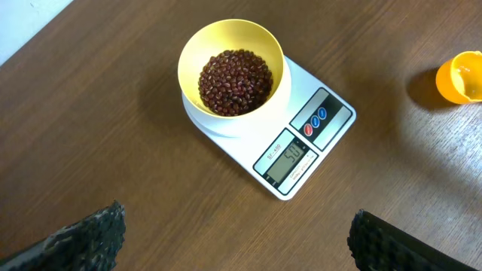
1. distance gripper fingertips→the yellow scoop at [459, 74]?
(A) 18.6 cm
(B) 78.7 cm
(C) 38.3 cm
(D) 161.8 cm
(C)
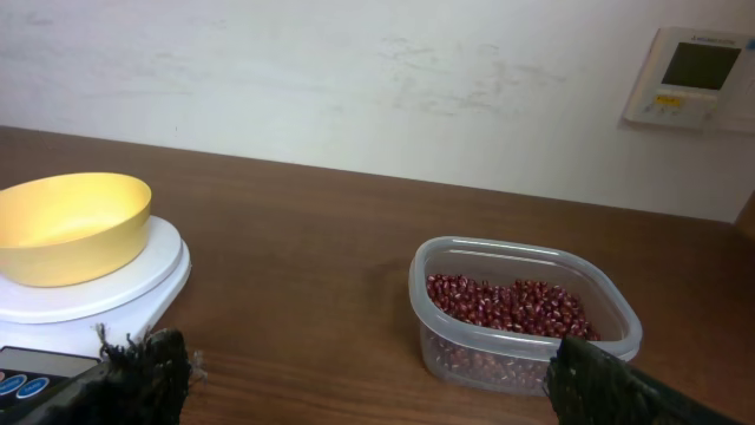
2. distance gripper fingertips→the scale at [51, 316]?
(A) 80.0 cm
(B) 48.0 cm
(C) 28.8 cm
(C)
